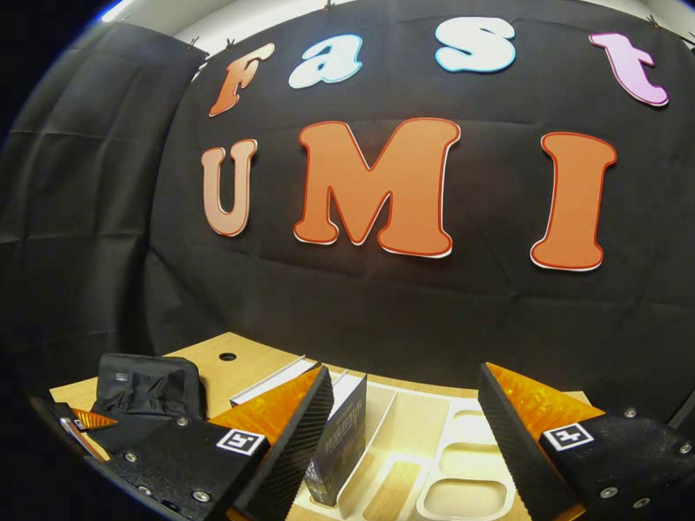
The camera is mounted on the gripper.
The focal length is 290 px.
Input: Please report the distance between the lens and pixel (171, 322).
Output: 96 cm, roughly.
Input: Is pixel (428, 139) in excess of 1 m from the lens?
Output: No.
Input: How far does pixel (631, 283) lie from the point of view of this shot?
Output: The depth is 36 cm.
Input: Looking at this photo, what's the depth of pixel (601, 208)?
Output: About 36 cm from the camera.
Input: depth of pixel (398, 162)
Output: About 51 cm.
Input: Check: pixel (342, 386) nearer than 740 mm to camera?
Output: Yes.
